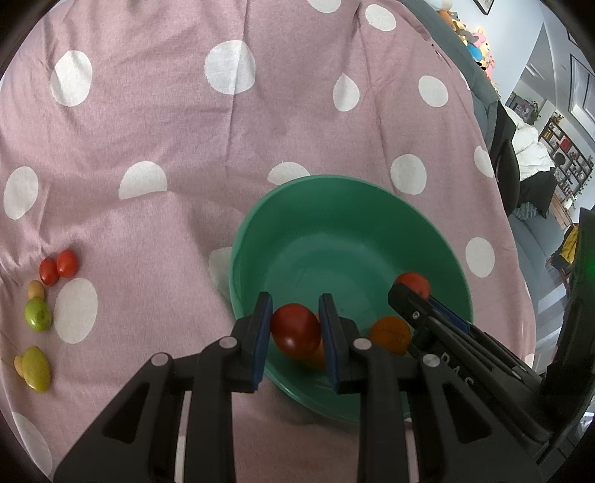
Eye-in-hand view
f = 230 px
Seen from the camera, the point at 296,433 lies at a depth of 108 mm.
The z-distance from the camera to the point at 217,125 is 243 mm.
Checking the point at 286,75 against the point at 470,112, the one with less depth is the point at 286,75.
